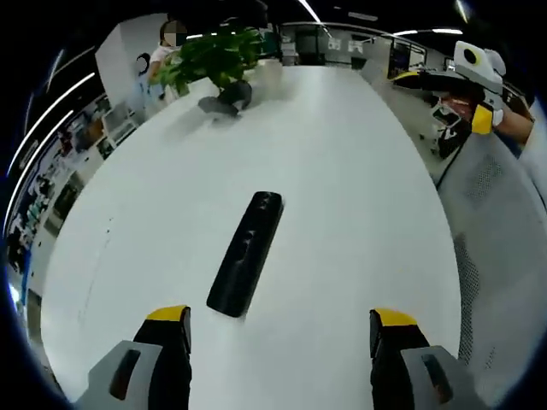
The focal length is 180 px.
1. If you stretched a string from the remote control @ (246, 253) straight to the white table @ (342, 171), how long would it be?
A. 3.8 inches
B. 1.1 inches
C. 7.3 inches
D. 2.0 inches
C
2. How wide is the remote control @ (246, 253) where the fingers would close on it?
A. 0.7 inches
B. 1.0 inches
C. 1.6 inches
C
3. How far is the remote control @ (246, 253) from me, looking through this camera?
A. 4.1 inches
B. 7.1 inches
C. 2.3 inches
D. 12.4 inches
B
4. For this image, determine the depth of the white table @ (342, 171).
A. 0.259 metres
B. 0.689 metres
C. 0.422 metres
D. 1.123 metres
A
